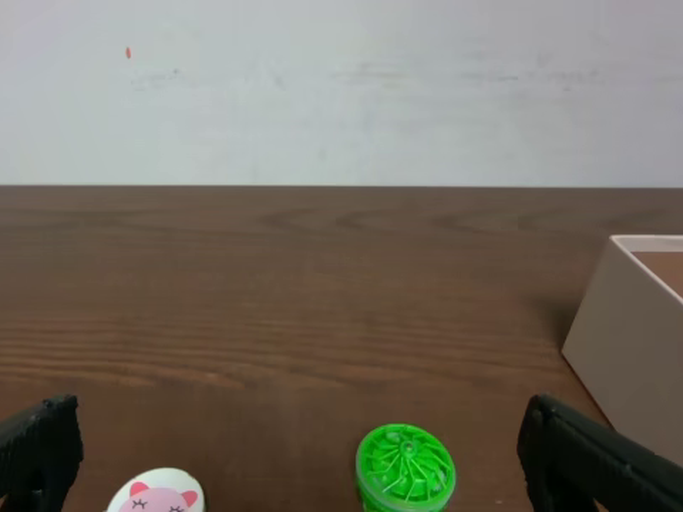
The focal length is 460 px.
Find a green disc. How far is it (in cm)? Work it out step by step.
Location: (406, 467)
Edge pixels: (356, 467), (454, 467)
Size in the image = 454 - 356 = 98 px
Real size ≈ 5.1 cm
Distance from the camera = focal length · real size / size in the image = 460 · 5.1 / 98 = 23.9 cm
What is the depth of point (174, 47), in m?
0.519
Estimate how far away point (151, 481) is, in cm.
25.0
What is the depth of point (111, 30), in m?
0.511
